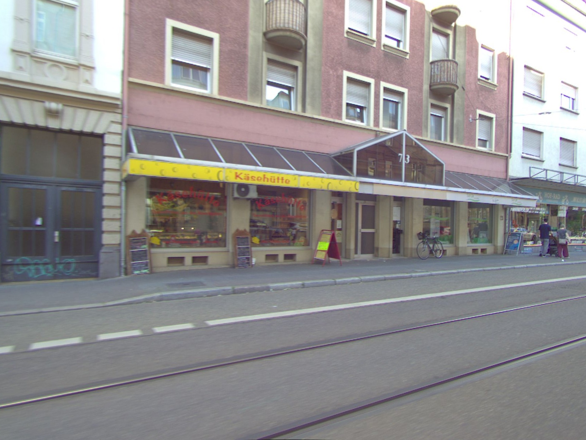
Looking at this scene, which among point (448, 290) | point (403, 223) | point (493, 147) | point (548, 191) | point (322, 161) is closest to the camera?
point (448, 290)

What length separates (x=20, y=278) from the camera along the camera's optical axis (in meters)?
8.50

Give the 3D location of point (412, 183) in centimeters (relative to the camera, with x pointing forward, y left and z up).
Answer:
(1294, -426, 125)

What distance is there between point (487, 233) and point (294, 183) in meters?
13.3

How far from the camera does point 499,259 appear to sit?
14.8 meters

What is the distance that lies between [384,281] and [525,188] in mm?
14987

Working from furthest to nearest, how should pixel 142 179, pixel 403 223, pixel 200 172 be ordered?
pixel 403 223 > pixel 142 179 > pixel 200 172

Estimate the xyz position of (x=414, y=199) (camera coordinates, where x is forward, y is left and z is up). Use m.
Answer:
(15.22, -5.09, 0.83)

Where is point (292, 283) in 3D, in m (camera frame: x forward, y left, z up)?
(8.70, 0.00, -1.49)

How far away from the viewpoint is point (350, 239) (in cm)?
1356

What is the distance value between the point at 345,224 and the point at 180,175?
700 cm

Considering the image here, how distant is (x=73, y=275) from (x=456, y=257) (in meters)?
13.6

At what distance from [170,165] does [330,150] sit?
614cm

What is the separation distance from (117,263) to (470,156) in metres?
15.7

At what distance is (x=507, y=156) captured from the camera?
1881cm

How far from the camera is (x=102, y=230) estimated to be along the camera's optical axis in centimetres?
934

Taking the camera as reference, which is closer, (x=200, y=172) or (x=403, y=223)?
(x=200, y=172)

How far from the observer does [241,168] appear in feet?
31.2

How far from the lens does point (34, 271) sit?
8.69 meters

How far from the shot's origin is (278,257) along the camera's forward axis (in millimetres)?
12109

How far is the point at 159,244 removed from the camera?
10483mm

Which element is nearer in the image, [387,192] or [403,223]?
[387,192]

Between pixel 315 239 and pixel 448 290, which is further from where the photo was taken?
pixel 315 239
